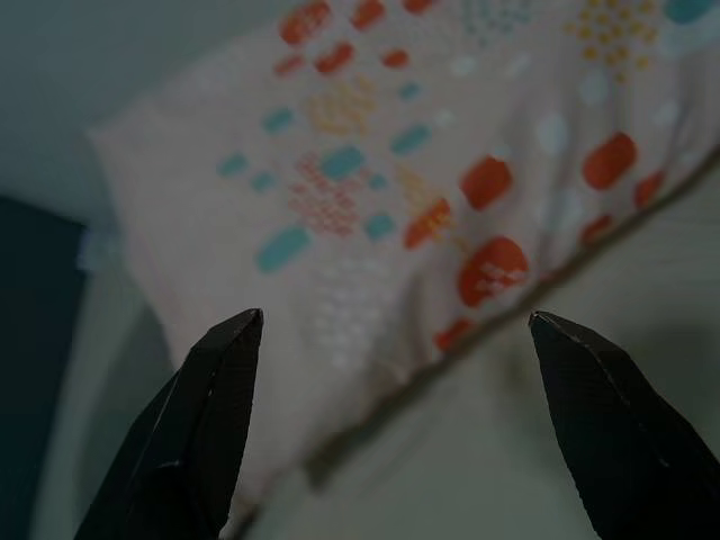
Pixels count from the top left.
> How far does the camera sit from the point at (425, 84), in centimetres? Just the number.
32.7
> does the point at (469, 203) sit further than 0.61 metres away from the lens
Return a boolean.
false
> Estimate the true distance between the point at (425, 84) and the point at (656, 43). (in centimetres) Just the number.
14.0
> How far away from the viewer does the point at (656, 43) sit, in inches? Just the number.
10.4
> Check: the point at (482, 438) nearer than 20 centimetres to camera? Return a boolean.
false
